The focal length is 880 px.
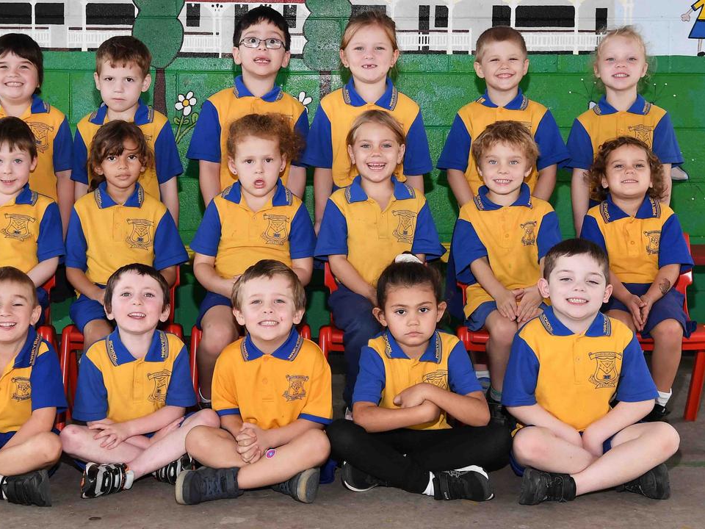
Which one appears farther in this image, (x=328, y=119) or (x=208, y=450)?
(x=328, y=119)

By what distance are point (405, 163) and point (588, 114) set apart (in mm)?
938

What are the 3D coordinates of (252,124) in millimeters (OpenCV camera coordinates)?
(-402, -566, 3549)

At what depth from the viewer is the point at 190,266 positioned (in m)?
4.61

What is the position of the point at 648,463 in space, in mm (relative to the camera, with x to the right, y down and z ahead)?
(945, 634, 2864)

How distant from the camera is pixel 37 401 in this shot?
2.96 m

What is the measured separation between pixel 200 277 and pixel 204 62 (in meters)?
1.60

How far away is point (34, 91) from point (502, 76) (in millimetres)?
2130

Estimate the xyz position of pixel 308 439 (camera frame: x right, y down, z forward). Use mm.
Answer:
(-143, 574, 2883)

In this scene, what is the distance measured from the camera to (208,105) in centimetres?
395

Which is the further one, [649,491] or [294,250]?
[294,250]

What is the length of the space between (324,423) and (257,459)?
0.92 ft

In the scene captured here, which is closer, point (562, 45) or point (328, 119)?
point (328, 119)

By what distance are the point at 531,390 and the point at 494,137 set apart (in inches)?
43.4

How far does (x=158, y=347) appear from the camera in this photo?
10.2 feet

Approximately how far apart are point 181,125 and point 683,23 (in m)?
2.70

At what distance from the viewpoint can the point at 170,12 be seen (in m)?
4.59

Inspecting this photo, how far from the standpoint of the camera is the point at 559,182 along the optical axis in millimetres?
4787

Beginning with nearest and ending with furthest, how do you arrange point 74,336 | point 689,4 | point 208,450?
point 208,450 < point 74,336 < point 689,4

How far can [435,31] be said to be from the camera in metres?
4.68

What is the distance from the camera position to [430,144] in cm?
480

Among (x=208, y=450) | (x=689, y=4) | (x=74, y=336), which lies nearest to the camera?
(x=208, y=450)

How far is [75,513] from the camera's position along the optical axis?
274 cm
